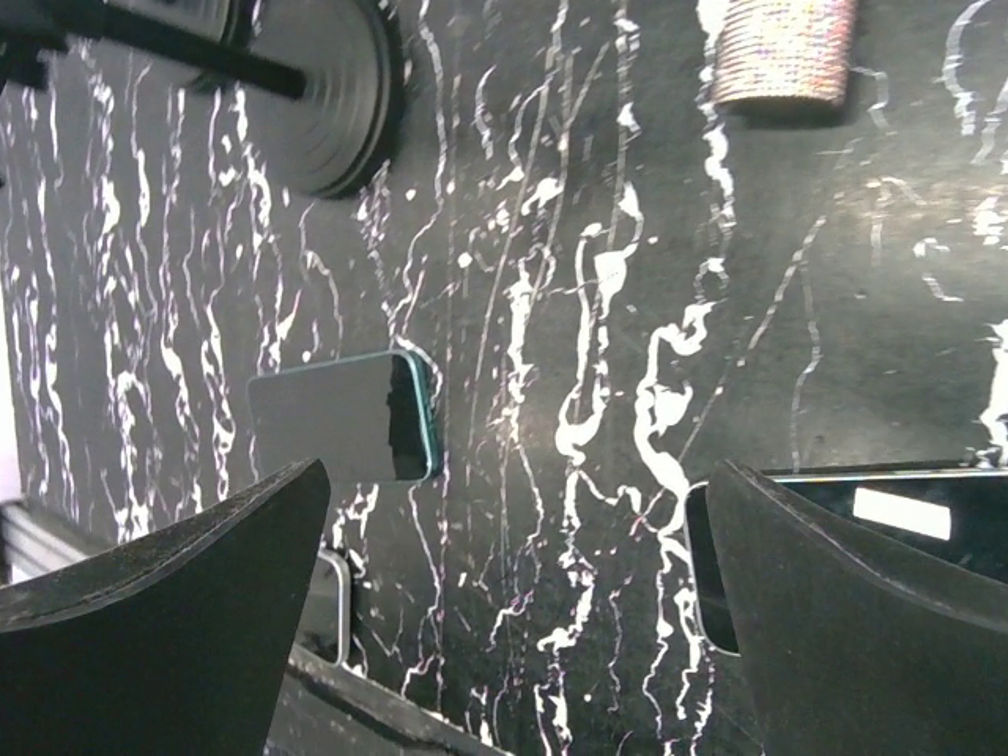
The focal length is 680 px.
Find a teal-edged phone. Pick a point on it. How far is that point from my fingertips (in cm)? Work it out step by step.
Where the fingertips would meet: pixel (516, 476), depth: about 14.9 cm
Teal-edged phone: pixel (339, 413), depth: about 39.4 cm
Forward = object depth - fingertip depth = 39.4 - 14.9 = 24.5 cm
Right of the fingertips: about -10.5 cm
Down from the fingertips: about -0.4 cm
Straight-line distance = sqrt(forward^2 + right^2 + down^2) = sqrt(24.5^2 + (-10.5)^2 + (-0.4)^2) = 26.7 cm
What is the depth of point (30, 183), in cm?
60.6
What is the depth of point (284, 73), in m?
0.345
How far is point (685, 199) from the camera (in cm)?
26.6
